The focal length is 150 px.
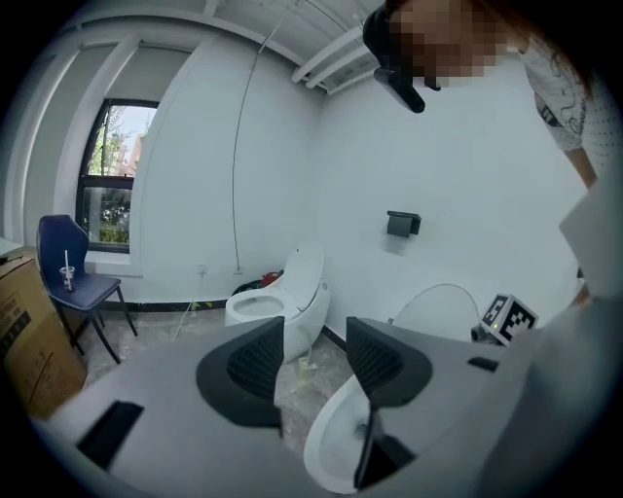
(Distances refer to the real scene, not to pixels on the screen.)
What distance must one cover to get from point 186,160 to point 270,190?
75.7 cm

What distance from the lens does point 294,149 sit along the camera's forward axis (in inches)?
53.24

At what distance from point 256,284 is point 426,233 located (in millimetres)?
1416

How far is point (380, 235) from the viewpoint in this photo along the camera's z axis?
35.88 inches

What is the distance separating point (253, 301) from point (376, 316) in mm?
828

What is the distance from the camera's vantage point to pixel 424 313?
18.22 inches

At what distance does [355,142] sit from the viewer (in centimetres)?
108.0

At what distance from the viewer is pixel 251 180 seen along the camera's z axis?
3.892ft

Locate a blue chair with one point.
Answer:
(73, 277)

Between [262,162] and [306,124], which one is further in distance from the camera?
[306,124]

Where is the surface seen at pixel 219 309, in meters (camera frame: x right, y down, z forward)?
(-0.886, 0.593, 1.187)

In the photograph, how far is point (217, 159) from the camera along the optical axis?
96.2 cm

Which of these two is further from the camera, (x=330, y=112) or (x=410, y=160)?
(x=330, y=112)

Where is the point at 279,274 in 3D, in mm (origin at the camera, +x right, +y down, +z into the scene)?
(-318, 262, 1355)

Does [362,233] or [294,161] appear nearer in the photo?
[362,233]

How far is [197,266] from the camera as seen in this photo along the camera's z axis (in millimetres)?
1050

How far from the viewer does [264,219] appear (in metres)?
1.34

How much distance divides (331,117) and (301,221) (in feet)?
4.08
